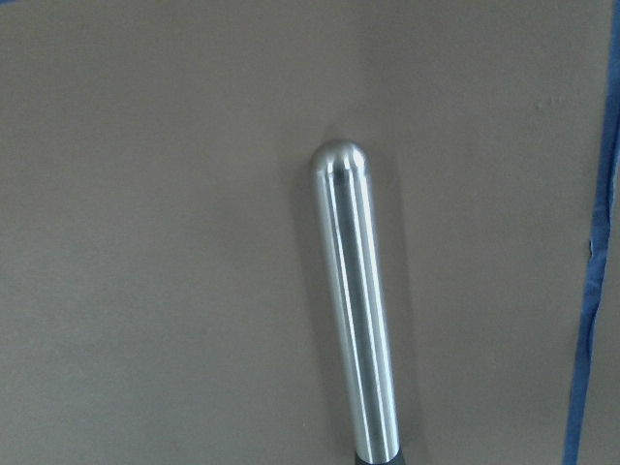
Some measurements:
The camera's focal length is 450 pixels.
farthest of pixel <272, 175> and pixel <308, 362> ... pixel <308, 362>
farthest of pixel <460, 146> and pixel <57, 358> ... pixel <57, 358>
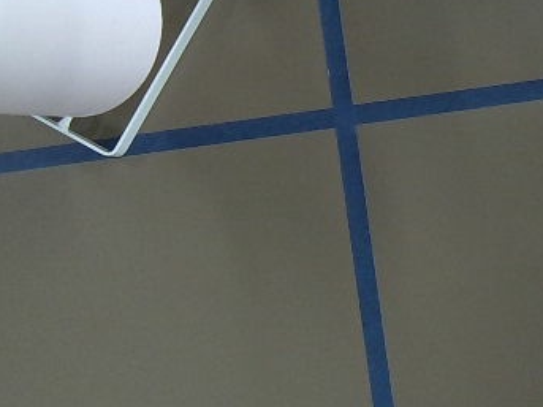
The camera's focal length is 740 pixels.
farthest of pixel <418, 37> and pixel <68, 81> ... pixel <418, 37>
